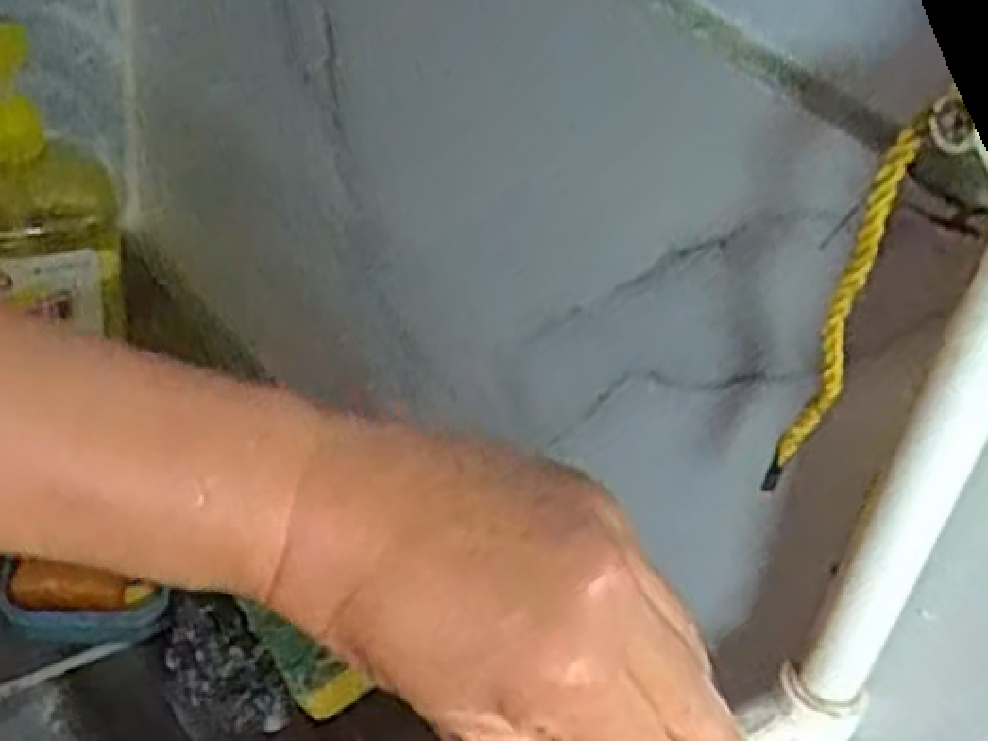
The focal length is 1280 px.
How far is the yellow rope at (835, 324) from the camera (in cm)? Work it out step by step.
Edge pixels: (906, 127), (775, 488)
Actual size ≈ 10.5 cm
Apparent size = √((906 - 775)² + (488 - 127)²) = 384 px
Distance = focal length · actual size / apparent size = 1280 · 10.5 / 384 = 35.0 cm
